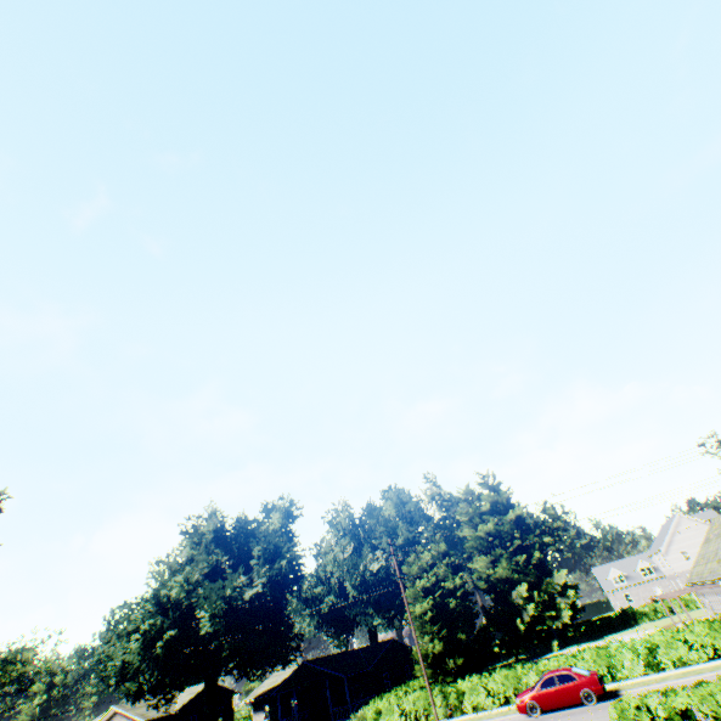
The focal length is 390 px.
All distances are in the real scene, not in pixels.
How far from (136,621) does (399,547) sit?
34.6 m

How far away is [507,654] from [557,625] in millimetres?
13782

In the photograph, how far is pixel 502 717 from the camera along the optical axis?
2250cm

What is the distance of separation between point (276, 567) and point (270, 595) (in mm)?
2618

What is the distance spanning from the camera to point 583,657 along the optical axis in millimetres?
25222

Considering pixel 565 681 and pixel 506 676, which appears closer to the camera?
pixel 565 681

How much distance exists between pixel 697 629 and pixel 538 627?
36.1m

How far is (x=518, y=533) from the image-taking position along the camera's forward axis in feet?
189

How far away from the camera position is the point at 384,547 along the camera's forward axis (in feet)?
210

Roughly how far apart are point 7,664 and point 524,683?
8240 cm

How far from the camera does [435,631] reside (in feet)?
128

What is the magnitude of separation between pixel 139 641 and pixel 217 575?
888 centimetres

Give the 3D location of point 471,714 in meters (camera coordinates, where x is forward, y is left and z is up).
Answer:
(25.42, -7.34, -24.00)

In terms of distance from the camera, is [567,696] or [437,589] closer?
[567,696]

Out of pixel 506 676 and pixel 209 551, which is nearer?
pixel 506 676

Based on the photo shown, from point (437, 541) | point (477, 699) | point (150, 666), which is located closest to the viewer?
point (477, 699)

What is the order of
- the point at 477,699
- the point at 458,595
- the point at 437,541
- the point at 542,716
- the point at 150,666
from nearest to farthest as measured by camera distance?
the point at 542,716
the point at 477,699
the point at 150,666
the point at 458,595
the point at 437,541

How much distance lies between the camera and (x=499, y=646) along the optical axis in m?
51.6

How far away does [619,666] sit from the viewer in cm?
2389

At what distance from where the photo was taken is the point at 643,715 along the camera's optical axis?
1130 centimetres

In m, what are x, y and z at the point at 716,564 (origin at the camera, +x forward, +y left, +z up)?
(31.42, -28.43, -16.79)

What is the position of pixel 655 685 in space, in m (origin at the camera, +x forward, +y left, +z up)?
(20.69, -15.76, -17.65)

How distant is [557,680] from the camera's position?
21.5m
